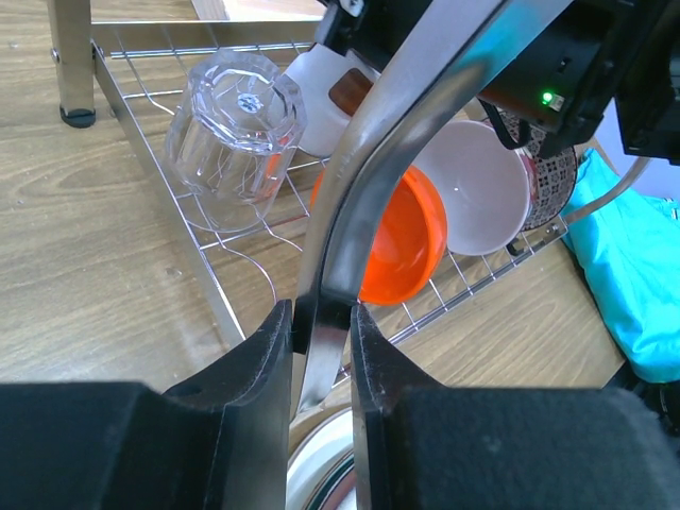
If the camera had to dodge the cup at (223, 132), which way should it dodge, left or right? -> right
Which side of the image, right or left, is farther from the cup at (223, 132)? -> right
